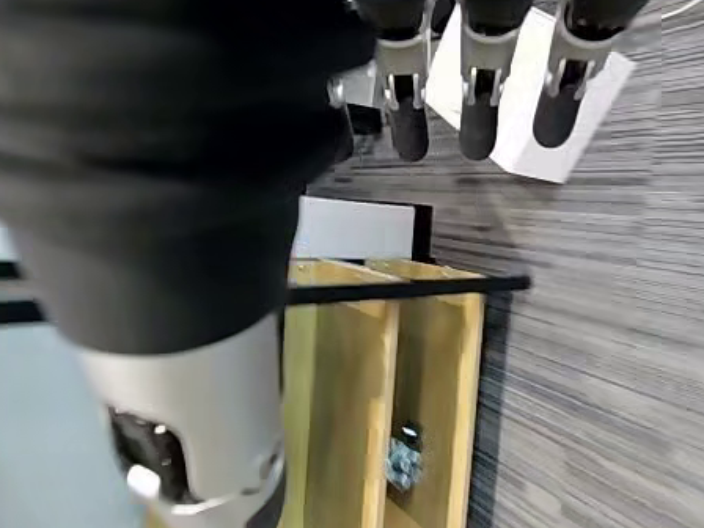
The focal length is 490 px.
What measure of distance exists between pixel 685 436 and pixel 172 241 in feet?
2.27

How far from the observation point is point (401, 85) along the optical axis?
15.6 centimetres

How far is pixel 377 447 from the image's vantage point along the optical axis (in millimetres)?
671

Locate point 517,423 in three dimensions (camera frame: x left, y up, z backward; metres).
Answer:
(-0.262, -0.253, -0.769)

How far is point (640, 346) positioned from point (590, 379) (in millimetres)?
90

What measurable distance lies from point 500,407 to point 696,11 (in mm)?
610

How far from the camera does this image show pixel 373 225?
2.845 feet

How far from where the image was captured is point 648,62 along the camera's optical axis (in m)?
0.60

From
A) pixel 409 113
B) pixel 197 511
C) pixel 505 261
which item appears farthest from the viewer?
pixel 505 261

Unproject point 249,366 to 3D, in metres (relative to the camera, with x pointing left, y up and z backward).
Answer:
(0.014, -0.014, -0.069)

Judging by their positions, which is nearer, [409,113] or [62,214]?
[62,214]

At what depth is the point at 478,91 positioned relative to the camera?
0.527ft

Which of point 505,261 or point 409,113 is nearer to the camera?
point 409,113

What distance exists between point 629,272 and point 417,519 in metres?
0.53

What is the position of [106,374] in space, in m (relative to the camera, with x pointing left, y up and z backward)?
(0.031, -0.014, -0.065)

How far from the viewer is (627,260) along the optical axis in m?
0.62

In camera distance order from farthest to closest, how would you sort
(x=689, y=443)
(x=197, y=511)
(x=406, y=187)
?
(x=406, y=187) → (x=689, y=443) → (x=197, y=511)

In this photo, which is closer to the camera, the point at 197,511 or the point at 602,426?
the point at 197,511

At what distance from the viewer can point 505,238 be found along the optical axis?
786mm

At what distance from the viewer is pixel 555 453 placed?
716 millimetres

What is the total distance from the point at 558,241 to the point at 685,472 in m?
0.33

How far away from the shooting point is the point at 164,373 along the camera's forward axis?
6.3 cm

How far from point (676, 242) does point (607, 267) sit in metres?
0.09
